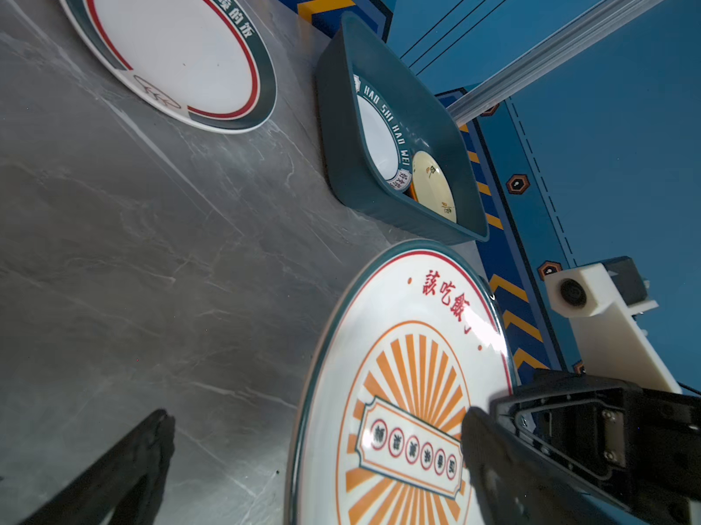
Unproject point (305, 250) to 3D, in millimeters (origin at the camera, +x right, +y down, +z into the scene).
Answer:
(-48, -12, 297)

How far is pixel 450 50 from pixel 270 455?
27.70 inches

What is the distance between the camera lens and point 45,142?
0.157m

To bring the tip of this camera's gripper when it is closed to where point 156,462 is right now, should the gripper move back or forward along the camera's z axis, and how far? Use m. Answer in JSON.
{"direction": "back", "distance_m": 0.017}

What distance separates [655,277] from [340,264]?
62.4cm

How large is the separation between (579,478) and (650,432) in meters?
0.050

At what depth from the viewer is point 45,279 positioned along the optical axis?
0.469ft

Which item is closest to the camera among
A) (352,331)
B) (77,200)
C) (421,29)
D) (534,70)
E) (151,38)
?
(352,331)

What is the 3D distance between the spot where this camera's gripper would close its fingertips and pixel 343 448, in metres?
0.023

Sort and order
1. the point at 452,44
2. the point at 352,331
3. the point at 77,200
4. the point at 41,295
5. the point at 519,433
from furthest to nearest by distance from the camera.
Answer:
the point at 452,44 → the point at 519,433 → the point at 77,200 → the point at 41,295 → the point at 352,331

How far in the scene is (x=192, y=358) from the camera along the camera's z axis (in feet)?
0.624

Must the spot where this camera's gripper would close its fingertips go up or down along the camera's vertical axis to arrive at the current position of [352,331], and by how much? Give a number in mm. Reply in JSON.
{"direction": "up", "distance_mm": 24}

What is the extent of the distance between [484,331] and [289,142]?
0.262 metres

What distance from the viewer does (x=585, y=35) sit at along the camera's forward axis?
0.626 meters

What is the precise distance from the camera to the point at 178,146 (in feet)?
0.732

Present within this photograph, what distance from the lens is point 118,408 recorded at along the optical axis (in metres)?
0.154

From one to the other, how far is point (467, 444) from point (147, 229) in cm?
21.2

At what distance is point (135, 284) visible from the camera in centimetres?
17.5

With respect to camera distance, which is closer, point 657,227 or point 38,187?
point 38,187

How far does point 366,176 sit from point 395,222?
12.8 centimetres

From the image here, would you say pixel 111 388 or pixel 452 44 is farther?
pixel 452 44

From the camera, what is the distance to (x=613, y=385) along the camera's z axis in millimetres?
198

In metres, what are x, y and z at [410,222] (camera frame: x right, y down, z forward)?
(0.080, -0.052, 0.416)

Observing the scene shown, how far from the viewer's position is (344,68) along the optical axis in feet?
1.079

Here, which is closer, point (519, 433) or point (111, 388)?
point (111, 388)

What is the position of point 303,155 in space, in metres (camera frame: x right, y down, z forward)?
(-0.056, -0.117, 0.337)

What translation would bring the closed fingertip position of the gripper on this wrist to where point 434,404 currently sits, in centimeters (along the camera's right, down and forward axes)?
(5.5, 2.1, 6.9)
